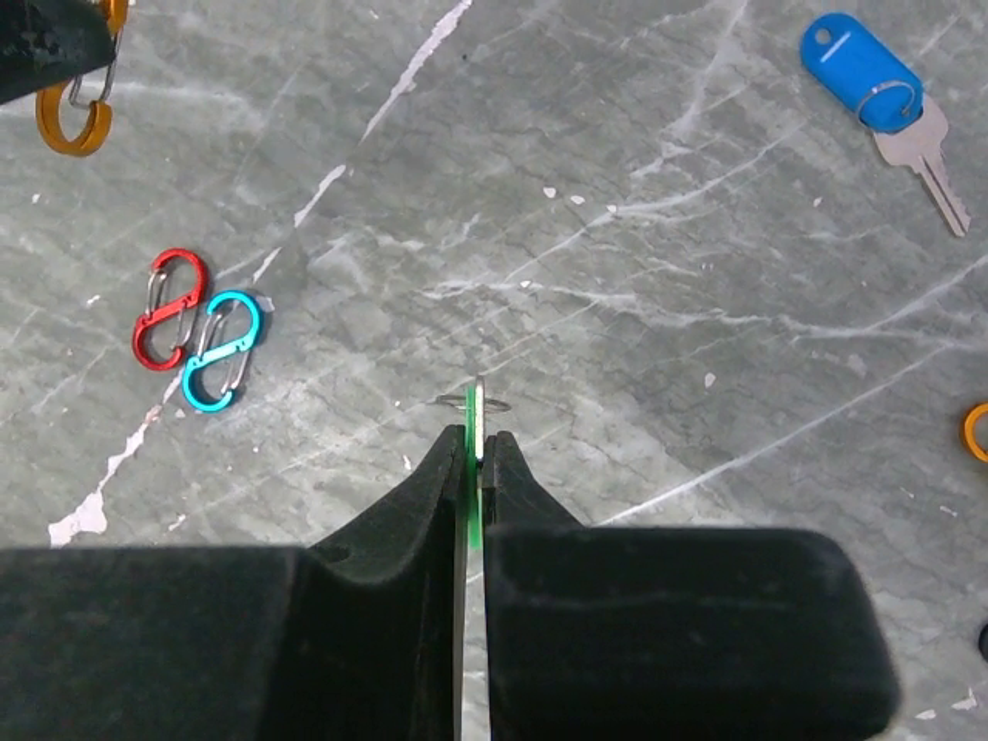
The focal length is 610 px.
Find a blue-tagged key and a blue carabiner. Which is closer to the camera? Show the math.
Blue-tagged key: at (845, 57), depth ≈ 20.8 cm
Blue carabiner: at (207, 355), depth ≈ 24.5 cm
Depths: 20.8 < 24.5
Closer to the camera: blue-tagged key
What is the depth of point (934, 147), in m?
0.213
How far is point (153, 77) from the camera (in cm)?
23.7
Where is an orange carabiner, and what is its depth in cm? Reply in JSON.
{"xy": [94, 131], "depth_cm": 14.8}
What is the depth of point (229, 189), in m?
0.239
